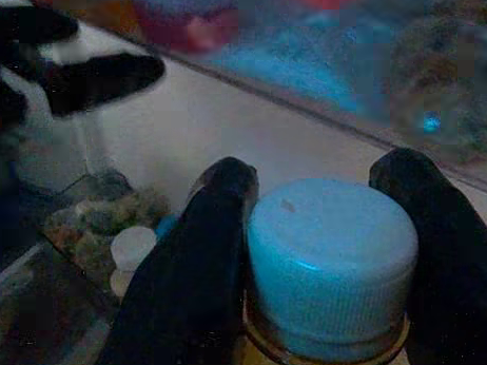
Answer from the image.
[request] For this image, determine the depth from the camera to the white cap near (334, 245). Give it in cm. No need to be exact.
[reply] 6 centimeters
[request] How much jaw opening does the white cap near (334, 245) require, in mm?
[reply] 24 millimeters
